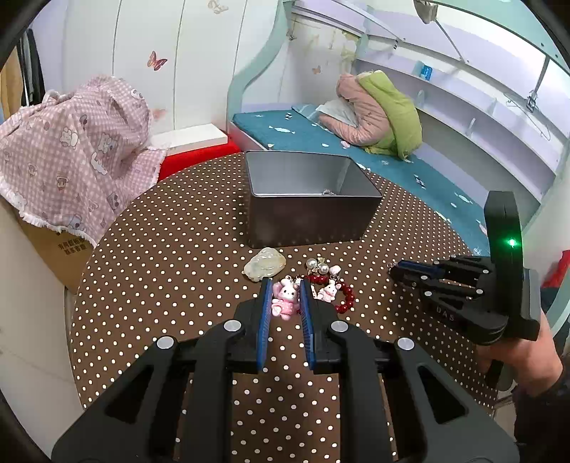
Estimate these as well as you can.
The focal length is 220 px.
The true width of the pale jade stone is 1 in.
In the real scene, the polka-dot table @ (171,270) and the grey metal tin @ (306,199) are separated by 6 in, point to point.
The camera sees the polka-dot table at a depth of 8 in.
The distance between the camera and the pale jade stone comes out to 8 in.
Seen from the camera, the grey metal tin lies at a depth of 8 in.
